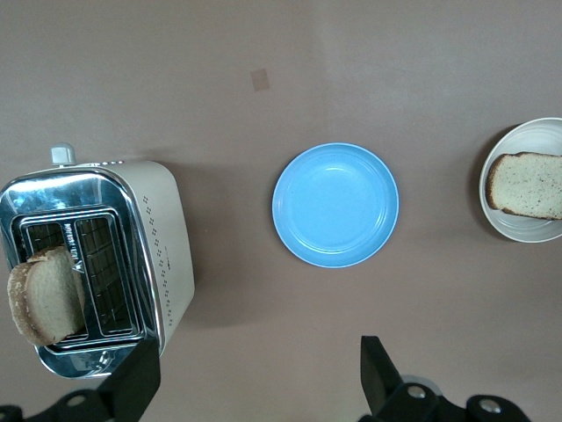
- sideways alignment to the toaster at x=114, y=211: Left by 17cm
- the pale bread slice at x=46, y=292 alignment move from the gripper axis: Left by 24cm; down by 4cm
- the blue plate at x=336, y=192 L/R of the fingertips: Right
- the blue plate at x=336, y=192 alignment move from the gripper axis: Right by 9cm; up by 6cm
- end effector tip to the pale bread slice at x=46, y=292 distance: 31cm
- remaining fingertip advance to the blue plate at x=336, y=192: 39cm
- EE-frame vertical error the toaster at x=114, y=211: Up by 5cm
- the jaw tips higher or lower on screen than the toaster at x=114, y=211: Lower
